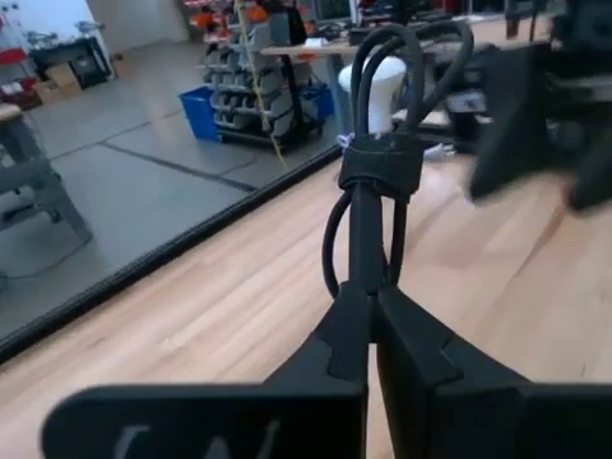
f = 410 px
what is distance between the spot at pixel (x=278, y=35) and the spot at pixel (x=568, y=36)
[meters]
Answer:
2.79
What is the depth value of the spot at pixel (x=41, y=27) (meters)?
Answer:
4.99
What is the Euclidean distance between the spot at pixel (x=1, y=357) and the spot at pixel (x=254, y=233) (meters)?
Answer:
0.31
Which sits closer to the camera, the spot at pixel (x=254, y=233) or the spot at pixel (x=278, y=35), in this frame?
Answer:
spot at pixel (x=254, y=233)
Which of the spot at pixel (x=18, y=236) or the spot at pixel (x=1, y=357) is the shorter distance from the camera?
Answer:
spot at pixel (x=1, y=357)
